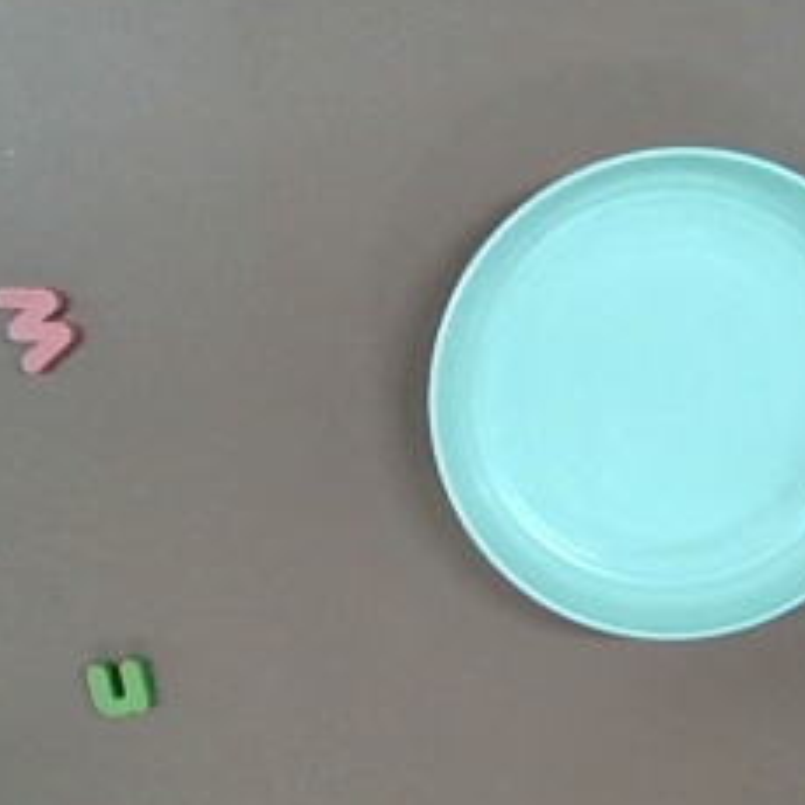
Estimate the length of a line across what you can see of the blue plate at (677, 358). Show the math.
Real span ≈ 19.9 cm
Edge pixels: (675, 148), (675, 638)
Span in the image = 638 − 148 = 490 px
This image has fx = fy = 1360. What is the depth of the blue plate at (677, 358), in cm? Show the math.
Depth = focal length × real span ÷ span in the image = 1360 × 19.9 ÷ 490 = 55.2 cm
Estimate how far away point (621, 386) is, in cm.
55.8
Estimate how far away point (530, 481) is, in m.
0.56
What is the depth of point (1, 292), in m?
0.55
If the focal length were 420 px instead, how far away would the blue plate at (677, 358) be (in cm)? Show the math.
Depth = focal length × real span ÷ span in the image = 420 × 19.9 ÷ 490 = 17.1 cm
